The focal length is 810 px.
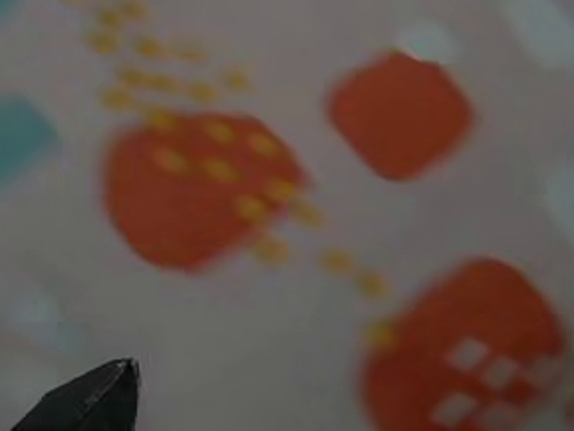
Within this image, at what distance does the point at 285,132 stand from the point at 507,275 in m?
0.055

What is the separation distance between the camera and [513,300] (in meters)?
0.166

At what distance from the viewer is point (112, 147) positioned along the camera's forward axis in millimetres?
153

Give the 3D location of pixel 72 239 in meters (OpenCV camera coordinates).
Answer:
(-0.038, 0.004, 0.145)

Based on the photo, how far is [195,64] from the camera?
0.167 metres

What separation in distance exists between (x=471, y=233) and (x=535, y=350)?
29mm

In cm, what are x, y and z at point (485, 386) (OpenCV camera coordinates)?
(4.1, 3.5, 16.2)

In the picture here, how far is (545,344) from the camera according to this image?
0.170 metres

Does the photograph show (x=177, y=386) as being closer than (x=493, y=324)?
Yes

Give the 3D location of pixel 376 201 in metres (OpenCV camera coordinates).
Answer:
(0.018, -0.003, 0.162)

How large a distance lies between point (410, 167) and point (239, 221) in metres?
0.038

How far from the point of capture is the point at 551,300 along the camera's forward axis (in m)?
0.171

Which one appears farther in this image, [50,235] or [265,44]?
[265,44]

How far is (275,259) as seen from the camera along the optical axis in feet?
0.497

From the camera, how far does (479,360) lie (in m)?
0.161

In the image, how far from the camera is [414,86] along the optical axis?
17.3cm

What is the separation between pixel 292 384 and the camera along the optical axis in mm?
145

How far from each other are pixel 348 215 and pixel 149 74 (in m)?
0.048

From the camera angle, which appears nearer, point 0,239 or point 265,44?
point 0,239

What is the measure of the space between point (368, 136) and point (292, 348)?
0.157 feet

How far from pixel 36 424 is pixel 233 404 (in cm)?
5.7
